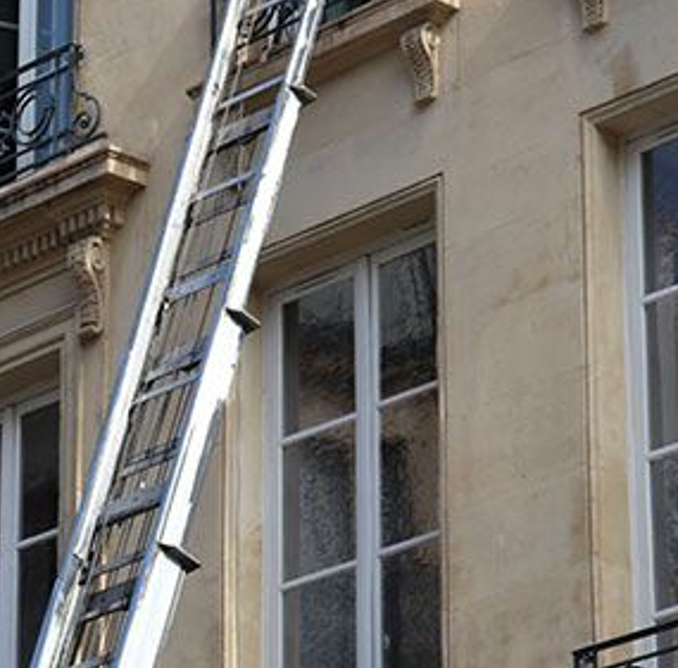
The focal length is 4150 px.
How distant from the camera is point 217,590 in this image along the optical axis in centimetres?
1794

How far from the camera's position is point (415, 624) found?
17306 millimetres

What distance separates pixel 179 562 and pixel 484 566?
315 centimetres

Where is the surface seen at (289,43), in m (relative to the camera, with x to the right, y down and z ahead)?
(-0.22, -1.25, 17.95)

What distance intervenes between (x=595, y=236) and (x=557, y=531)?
4.15 ft

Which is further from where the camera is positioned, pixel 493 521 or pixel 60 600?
pixel 493 521

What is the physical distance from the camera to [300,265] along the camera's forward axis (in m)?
18.3

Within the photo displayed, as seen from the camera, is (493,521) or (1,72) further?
(1,72)

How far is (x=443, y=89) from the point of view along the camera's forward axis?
1777cm

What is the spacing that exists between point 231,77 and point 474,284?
1.41 metres

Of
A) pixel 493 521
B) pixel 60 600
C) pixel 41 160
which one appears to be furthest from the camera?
pixel 41 160

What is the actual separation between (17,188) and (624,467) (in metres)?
4.04

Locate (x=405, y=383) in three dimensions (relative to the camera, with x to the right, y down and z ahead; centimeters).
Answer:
(29, 21, 1780)

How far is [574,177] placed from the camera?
17.0 metres

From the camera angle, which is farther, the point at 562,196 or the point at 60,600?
the point at 562,196

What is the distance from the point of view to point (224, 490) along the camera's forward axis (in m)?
18.1

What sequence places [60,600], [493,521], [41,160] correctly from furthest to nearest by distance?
[41,160] → [493,521] → [60,600]

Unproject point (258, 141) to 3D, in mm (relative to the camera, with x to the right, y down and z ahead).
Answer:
(-324, -771, 16638)

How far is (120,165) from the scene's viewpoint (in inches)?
746

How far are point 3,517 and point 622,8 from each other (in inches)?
168

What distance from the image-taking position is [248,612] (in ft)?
58.9

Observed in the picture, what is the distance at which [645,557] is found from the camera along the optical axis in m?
16.5

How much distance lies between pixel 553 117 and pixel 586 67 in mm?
247
